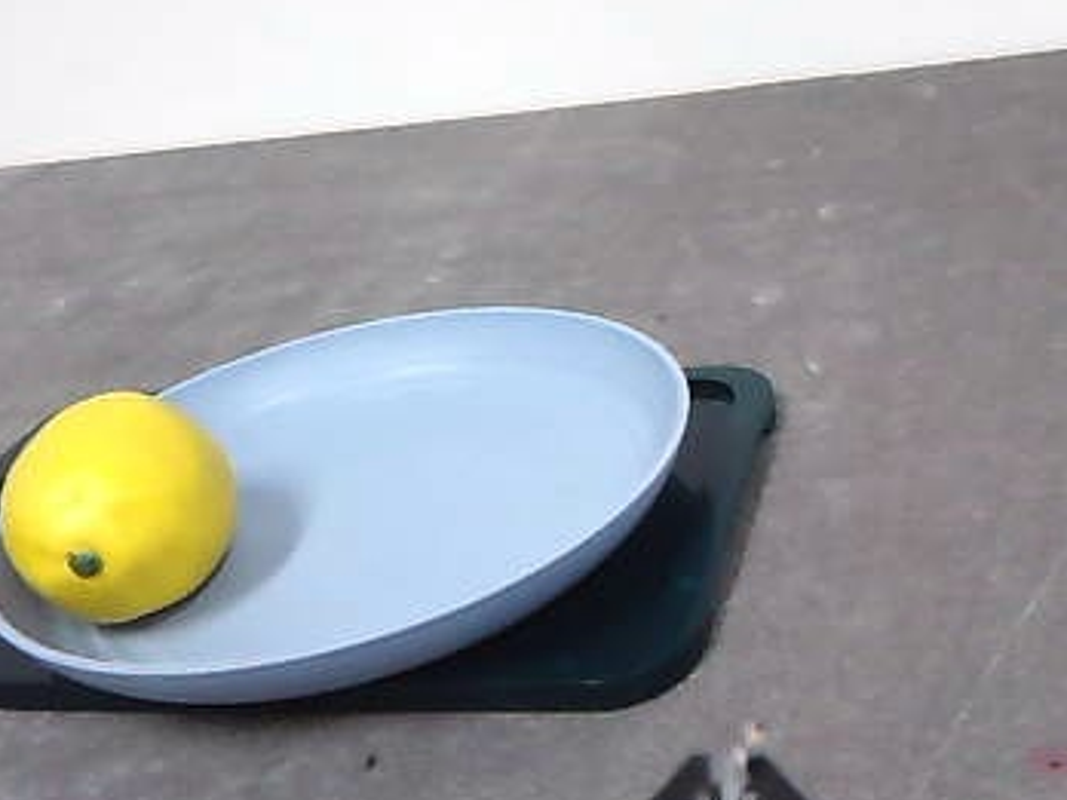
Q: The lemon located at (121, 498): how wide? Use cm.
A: 6.0 centimeters
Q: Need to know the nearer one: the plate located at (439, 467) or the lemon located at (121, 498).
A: the lemon
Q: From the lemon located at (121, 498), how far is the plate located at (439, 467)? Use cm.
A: 9.8 centimeters
